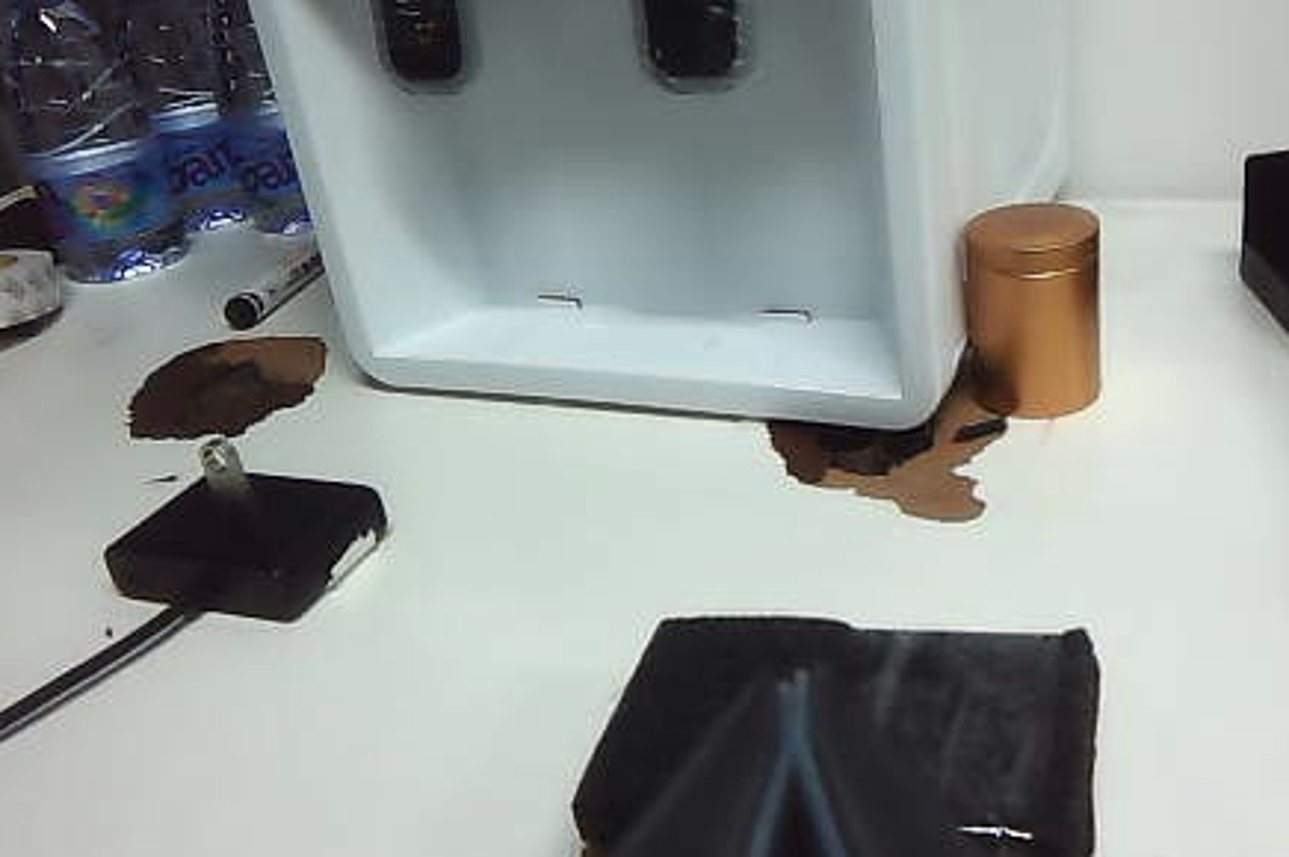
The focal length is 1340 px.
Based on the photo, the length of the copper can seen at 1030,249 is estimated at 7.4 cm.
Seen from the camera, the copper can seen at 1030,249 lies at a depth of 45.0 cm.
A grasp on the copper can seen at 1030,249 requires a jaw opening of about 4.5 cm.
